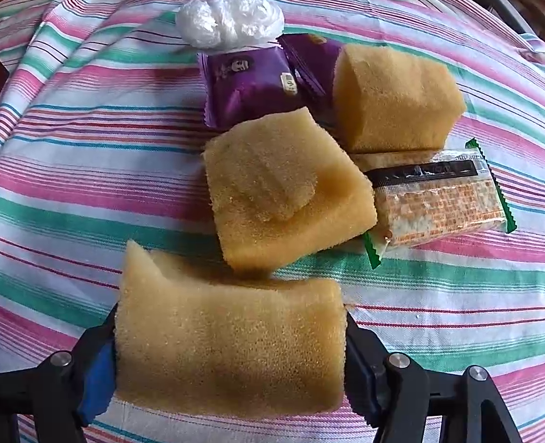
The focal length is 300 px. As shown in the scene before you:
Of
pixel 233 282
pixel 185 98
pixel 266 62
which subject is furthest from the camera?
pixel 185 98

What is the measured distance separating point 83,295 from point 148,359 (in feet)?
0.23

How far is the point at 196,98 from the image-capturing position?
0.17 meters

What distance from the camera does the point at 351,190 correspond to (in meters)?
0.10

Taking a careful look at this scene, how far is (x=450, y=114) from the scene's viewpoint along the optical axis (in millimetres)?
124

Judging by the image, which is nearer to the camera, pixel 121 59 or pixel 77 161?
pixel 77 161

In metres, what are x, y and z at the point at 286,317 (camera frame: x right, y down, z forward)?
(0.004, 0.027, 0.082)

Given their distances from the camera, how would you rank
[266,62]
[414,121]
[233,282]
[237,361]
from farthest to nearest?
[266,62], [414,121], [233,282], [237,361]

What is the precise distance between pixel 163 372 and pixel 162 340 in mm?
10

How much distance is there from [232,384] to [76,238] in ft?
0.37

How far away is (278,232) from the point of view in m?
0.10

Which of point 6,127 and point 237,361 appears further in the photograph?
point 6,127

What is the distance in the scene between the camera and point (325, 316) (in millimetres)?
82

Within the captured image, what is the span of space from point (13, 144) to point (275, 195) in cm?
18.4

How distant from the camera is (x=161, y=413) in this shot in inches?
4.08

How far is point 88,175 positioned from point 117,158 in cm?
2.0

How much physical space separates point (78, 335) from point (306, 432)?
0.11 m

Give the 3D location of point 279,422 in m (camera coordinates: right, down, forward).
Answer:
(0.006, 0.086, 0.107)

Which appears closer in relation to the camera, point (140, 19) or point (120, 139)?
point (120, 139)

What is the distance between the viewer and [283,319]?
82 mm

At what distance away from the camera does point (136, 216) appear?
138 millimetres

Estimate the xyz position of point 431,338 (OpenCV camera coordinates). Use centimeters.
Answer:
(8.1, 5.7, 12.5)

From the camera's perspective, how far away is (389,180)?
13.3cm
